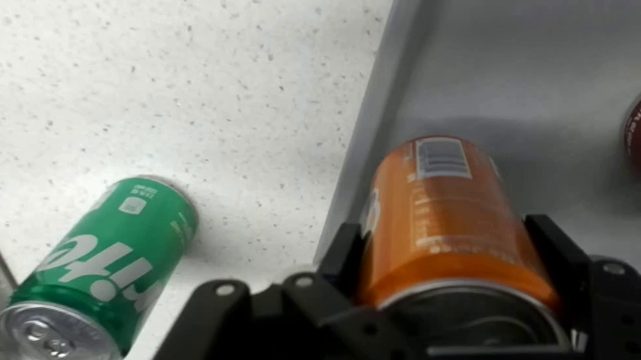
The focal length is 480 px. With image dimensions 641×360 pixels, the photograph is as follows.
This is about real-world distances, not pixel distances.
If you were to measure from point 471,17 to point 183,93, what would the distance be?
15.2 cm

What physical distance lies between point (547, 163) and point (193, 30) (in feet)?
0.650

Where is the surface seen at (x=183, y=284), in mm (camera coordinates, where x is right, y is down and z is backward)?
(-95, 73, -337)

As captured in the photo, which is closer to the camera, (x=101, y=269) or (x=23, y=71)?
(x=101, y=269)

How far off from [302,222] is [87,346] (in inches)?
5.14

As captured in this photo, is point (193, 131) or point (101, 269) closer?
point (101, 269)

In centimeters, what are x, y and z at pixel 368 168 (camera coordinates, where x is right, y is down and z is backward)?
(2.6, -0.6, -25.5)

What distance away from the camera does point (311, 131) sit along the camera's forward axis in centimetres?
26.4

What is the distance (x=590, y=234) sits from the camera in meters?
0.274

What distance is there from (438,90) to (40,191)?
0.815 ft

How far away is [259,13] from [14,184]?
0.195 metres

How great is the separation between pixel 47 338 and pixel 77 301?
0.025 meters

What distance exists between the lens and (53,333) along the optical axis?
21.4 cm

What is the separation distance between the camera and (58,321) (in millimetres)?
211

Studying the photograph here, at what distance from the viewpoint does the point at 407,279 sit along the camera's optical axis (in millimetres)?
123

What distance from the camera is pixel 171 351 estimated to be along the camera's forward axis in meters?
0.096

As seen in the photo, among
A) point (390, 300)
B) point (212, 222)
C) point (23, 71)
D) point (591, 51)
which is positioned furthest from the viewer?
point (212, 222)

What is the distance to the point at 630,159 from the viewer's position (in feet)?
0.776

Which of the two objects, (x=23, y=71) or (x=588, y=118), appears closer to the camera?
(x=588, y=118)

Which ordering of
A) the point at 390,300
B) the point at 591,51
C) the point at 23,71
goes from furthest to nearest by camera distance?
the point at 23,71 > the point at 591,51 > the point at 390,300

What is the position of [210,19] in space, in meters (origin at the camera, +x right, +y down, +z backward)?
(-0.053, -0.078, -0.238)

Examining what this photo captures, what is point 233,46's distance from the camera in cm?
24.4

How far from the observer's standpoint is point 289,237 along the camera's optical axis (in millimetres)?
305
